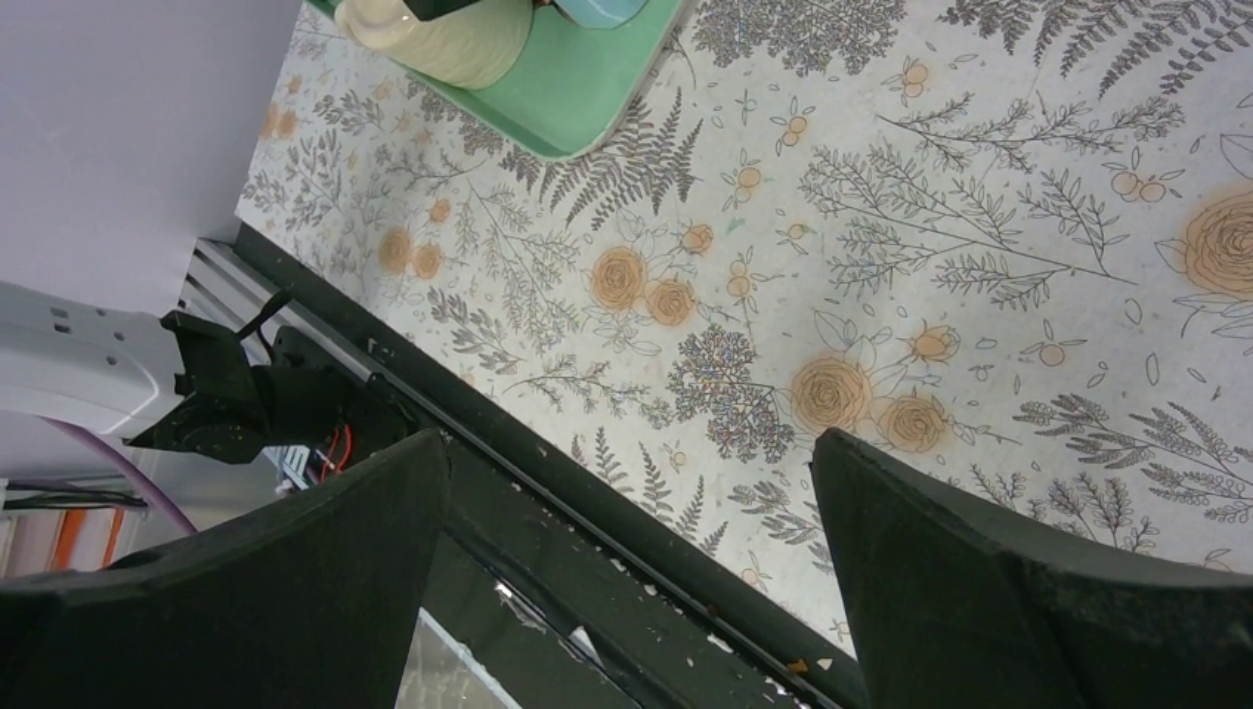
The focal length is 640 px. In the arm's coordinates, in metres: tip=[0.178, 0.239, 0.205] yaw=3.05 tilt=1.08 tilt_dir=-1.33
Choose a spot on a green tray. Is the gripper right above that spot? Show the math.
Green tray: at (554, 107)
Going straight down, the gripper lands at: (846, 435)
Gap right in the image ≈ -0.180 m
Gap up in the image ≈ 0.219 m
Image right, in the arm's axes = (cos(yaw), sin(yaw)) = (cos(3.05), sin(3.05)) = (-0.996, 0.091)
Image up, in the arm's axes = (-sin(yaw), cos(yaw)) = (-0.091, -0.996)
Move = gap right × image right + gap up × image up = -0.180 × (-0.996, 0.091) + 0.219 × (-0.091, -0.996) = (0.159, -0.235) m
Target = tip + move = (0.178, 0.239) + (0.159, -0.235) = (0.337, 0.004) m
Length of the move = √(0.159² + (-0.235)²) = 0.284 m
Lined up (within 0.02 m)? 0.284 ≥ 0.02, so no
